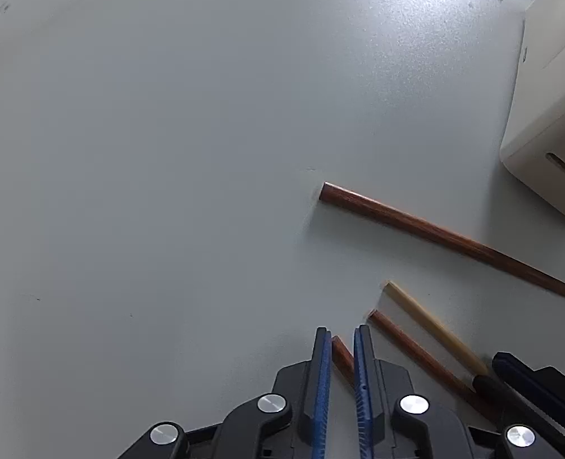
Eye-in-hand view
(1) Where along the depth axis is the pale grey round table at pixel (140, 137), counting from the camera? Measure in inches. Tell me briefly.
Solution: It's 7 inches away.
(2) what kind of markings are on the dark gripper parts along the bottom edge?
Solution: pale round dots
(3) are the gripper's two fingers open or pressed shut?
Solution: open, with a gap between them
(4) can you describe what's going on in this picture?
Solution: a dark gripper reaches in from the bottom over a plain pale grey surface, with the end of a brown stick visible between its fingers. more thin wooden sticks, brown ones and a lighter tan one, lie to the right. part of a whitish object with a dark slot shows at the right edge, and there's something black in the lower right corner.
